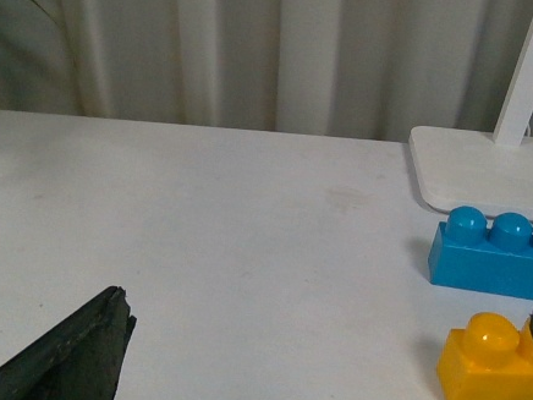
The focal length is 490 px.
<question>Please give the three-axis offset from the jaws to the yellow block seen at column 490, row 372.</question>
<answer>right by 104 mm, down by 139 mm, forward by 106 mm</answer>
